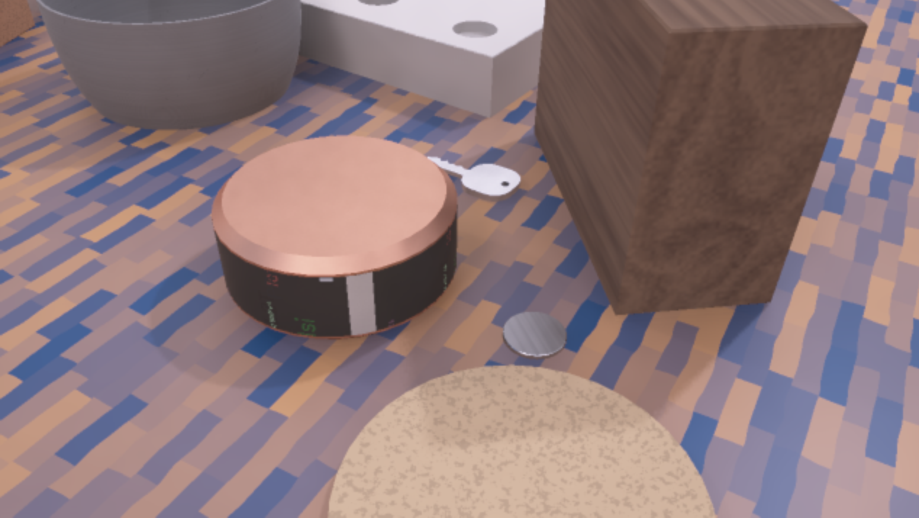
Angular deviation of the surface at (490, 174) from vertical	90 deg
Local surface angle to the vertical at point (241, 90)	15 deg
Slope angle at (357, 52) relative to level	90 deg
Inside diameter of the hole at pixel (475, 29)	0.9 inches
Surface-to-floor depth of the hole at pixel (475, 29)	0.2 inches
